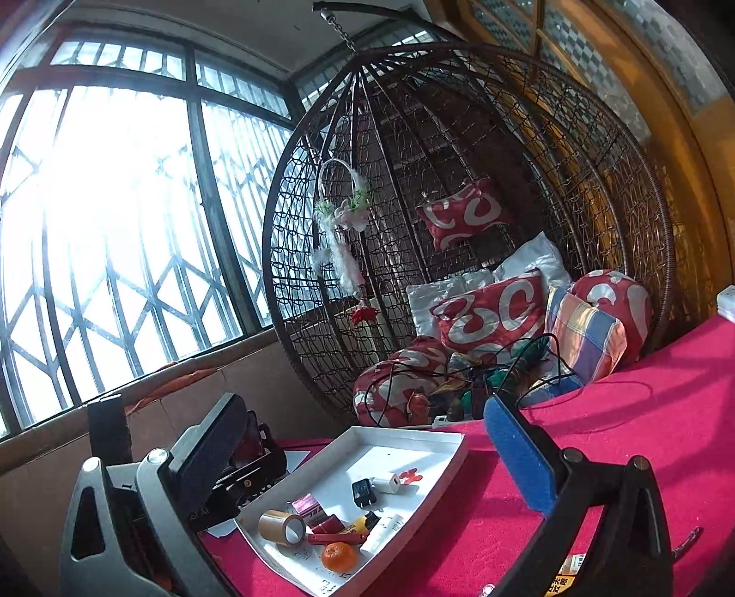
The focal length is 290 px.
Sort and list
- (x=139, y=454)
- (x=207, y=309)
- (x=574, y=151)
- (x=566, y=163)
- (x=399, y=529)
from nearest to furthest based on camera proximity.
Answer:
(x=399, y=529), (x=139, y=454), (x=574, y=151), (x=566, y=163), (x=207, y=309)

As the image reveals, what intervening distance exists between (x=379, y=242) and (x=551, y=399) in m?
0.823

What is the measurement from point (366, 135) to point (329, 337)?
662 millimetres

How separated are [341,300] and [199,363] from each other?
1.563ft

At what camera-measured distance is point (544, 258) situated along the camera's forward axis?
0.776 metres

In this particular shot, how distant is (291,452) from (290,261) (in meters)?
0.512

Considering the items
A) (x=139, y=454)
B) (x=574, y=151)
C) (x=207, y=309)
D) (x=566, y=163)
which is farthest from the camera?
(x=207, y=309)

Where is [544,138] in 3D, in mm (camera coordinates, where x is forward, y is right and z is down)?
(715, 600, -550)

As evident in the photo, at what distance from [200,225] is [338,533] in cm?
107.7

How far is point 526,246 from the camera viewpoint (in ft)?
2.800

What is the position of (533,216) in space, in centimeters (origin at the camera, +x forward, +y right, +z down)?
(84.9, 58.1, -29.4)

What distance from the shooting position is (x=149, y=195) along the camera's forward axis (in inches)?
29.87

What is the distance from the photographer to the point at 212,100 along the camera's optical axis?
1.043 meters

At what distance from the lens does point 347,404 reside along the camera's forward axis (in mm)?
651

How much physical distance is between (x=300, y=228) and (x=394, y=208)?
394 millimetres

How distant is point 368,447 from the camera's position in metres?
0.492

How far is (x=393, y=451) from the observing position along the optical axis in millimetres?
450

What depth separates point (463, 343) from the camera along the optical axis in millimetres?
806

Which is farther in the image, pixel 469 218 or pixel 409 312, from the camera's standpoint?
pixel 409 312

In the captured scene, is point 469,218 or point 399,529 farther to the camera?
point 469,218

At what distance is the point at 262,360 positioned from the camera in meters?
0.780

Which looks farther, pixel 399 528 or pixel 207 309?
pixel 207 309

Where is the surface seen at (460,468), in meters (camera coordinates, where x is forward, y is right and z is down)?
(0.339, 0.135, 0.242)
